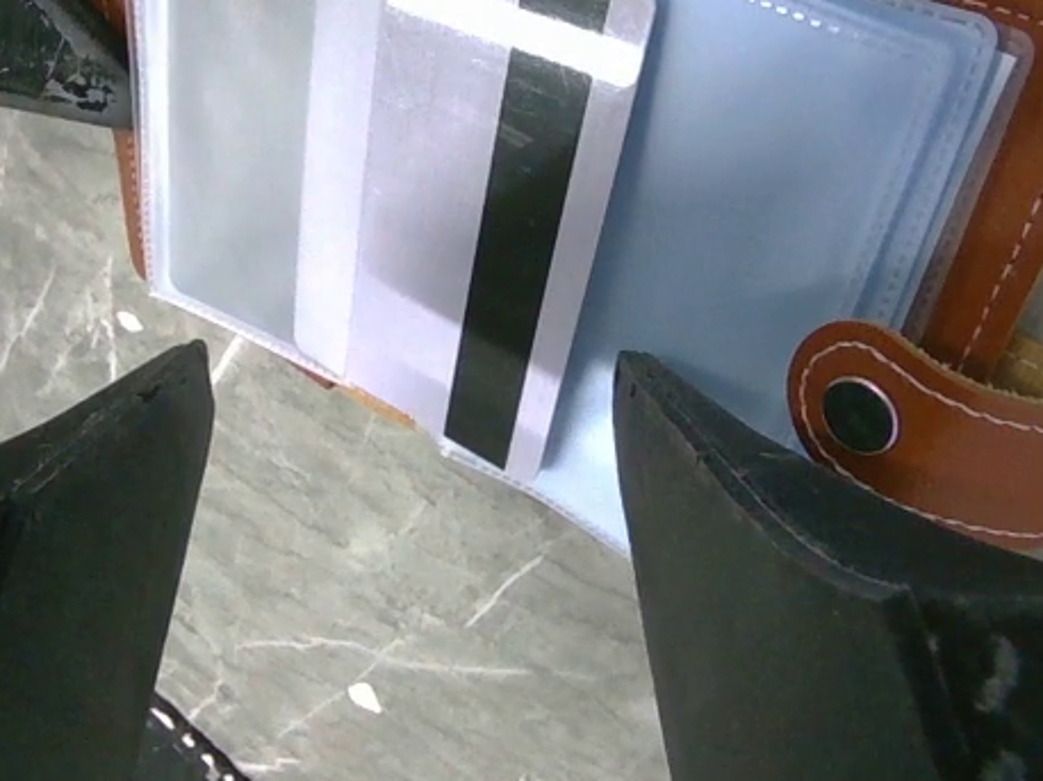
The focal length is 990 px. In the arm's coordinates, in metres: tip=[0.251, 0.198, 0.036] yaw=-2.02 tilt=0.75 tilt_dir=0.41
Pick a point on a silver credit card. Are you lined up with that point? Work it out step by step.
Silver credit card: at (465, 206)
Going straight down, the gripper lands at: (461, 333)
Offset right in the picture ≈ 0.001 m
Offset up in the picture ≈ 0.023 m
Picture right, in the arm's axes = (cos(yaw), sin(yaw)) = (cos(-2.02), sin(-2.02)) = (-0.434, -0.901)
Picture up, in the arm's axes = (-sin(yaw), cos(yaw)) = (0.901, -0.434)
Move = offset right × picture right + offset up × picture up = 0.001 × (-0.434, -0.901) + 0.023 × (0.901, -0.434) = (0.020, -0.011) m
Goal = tip + move = (0.251, 0.198) + (0.020, -0.011) = (0.271, 0.187) m
Length of the move = √(0.020² + (-0.011)²) = 0.023 m
Lined up (within 0.02 m)? 0.023 ≥ 0.02, so no
